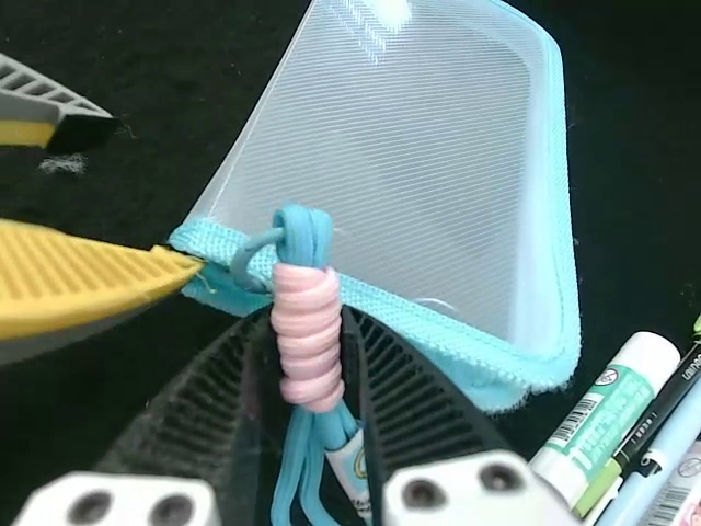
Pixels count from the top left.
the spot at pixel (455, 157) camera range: 9.3 in.
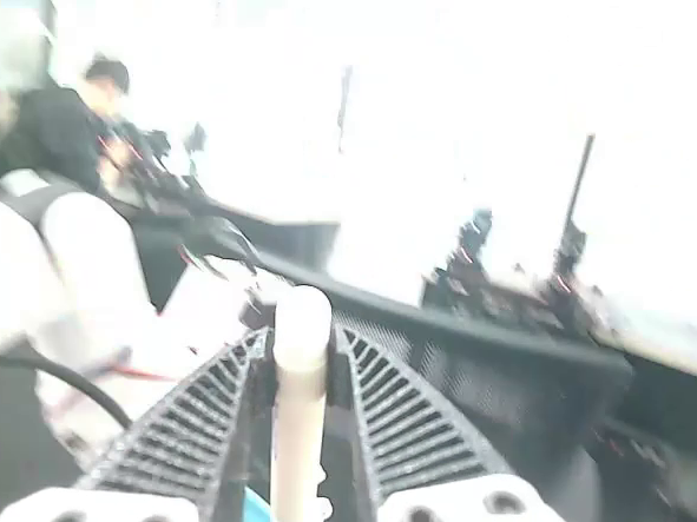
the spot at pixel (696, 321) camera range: 64.7 in.
